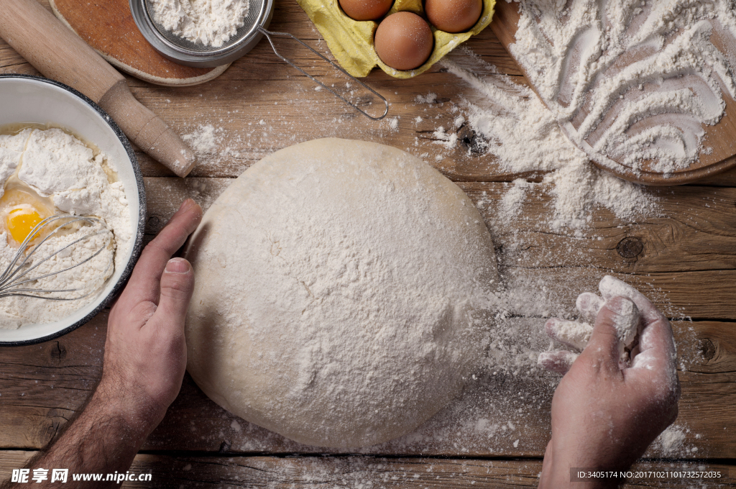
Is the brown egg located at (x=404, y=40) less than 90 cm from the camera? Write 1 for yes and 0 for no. 1
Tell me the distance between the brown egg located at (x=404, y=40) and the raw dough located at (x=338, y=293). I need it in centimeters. Straight line: 20 cm.
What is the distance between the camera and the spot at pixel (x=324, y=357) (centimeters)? About 37 cm.
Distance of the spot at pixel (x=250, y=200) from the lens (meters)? 0.40 m, roughly.
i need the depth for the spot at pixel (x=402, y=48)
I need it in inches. About 16 in.
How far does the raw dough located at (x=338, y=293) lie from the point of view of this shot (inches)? Somewhere near 15 in.
